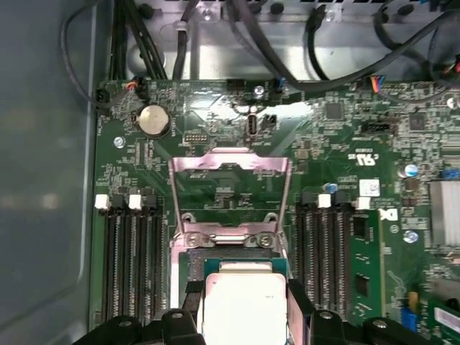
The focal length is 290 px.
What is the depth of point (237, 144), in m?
0.193
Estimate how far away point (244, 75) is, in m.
0.212
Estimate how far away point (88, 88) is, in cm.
18.6
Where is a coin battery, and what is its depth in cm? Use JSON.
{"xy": [154, 121], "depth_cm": 18.8}
